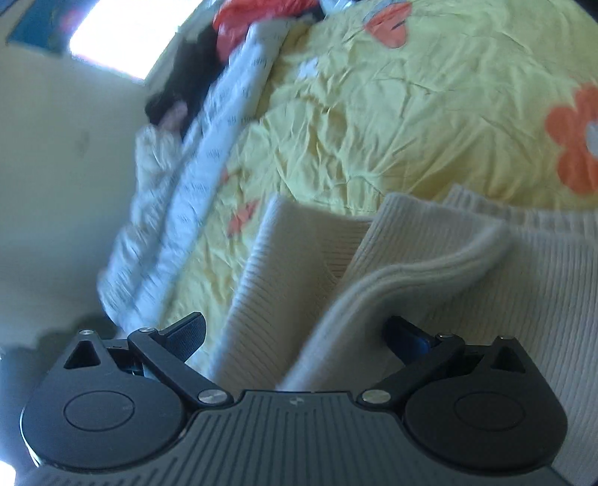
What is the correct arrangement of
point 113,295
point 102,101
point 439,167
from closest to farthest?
point 439,167
point 113,295
point 102,101

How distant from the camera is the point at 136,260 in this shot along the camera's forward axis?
568 millimetres

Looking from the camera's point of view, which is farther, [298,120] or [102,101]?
[102,101]

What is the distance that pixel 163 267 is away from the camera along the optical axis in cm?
57.1

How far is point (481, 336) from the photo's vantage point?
4.56 inches

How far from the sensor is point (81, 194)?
4.812ft

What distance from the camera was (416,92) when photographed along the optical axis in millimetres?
228

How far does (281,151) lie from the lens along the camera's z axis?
0.377m

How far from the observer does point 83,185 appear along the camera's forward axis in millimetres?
1460

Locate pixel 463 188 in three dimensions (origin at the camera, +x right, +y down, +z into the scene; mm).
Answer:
(115, -44, 165)

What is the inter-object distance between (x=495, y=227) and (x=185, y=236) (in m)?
0.532

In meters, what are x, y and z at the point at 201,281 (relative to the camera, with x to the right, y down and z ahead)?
(-0.162, 0.049, 0.450)

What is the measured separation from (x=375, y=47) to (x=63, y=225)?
2100 millimetres

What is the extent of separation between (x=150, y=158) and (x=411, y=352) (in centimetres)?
82.2

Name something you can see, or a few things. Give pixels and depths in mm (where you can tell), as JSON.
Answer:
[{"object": "white patterned quilt", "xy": [194, 179], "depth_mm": 512}, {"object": "bright window", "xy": [123, 33]}, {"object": "cream ribbed knit garment", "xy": [429, 261]}]

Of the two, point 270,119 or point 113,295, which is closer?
point 270,119

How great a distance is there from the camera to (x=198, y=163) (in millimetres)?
509
